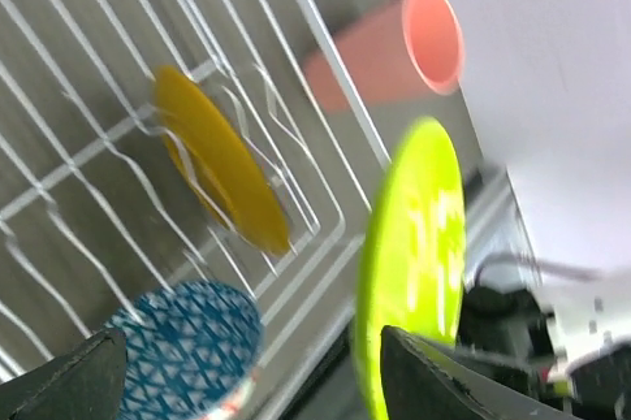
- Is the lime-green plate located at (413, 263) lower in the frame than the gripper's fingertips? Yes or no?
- no
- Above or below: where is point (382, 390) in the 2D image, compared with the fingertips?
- below
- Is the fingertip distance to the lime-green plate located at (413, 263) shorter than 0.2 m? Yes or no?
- yes
